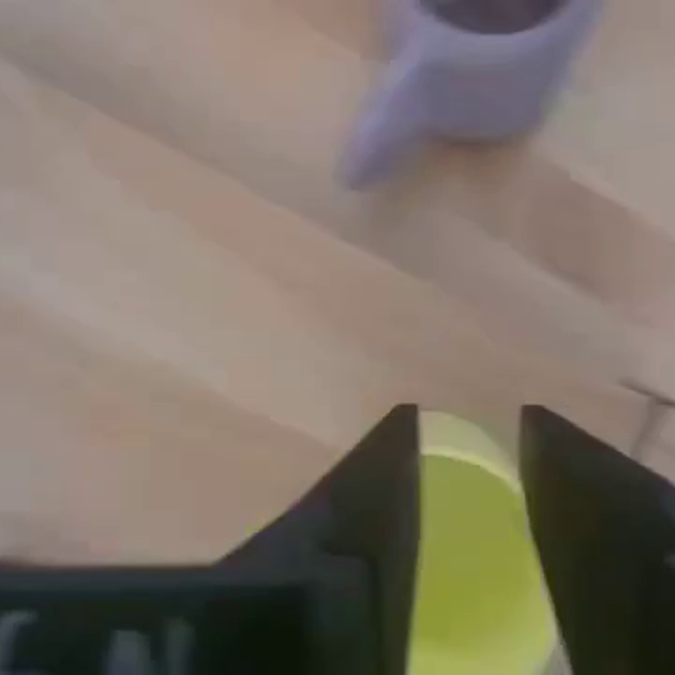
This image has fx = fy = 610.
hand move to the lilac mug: right 0in, up 3in, forward 6in
